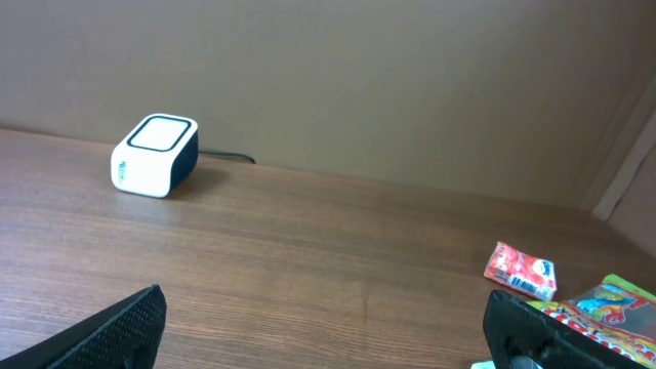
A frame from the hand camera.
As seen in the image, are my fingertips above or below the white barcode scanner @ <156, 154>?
In the image, the fingertips are below the white barcode scanner @ <156, 154>.
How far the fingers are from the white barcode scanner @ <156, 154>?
Looks like 17.4 inches.
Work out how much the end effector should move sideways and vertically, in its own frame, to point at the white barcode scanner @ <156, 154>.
It's 9.4 inches to the left and 3.3 inches down in the gripper's frame.
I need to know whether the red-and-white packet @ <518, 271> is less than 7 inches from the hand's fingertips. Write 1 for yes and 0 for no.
0
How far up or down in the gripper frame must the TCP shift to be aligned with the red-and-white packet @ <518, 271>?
In gripper coordinates, the vertical correction needed to align with the red-and-white packet @ <518, 271> is 7.5 inches down.
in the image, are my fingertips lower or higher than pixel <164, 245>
In the image, the fingertips appear lower than pixel <164, 245>.
